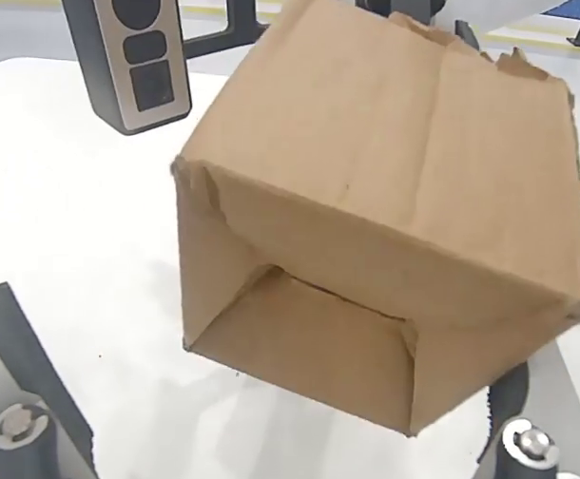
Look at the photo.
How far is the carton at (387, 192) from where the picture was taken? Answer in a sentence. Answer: The photo places the carton at (387, 192) at a depth of 0.085 metres.
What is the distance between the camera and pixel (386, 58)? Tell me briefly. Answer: The distance between the lens and pixel (386, 58) is 0.111 metres.
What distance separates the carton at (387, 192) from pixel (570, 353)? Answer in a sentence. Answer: The distance of the carton at (387, 192) from pixel (570, 353) is about 0.284 metres.
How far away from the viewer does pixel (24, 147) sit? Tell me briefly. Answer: The depth of pixel (24, 147) is 0.403 metres.
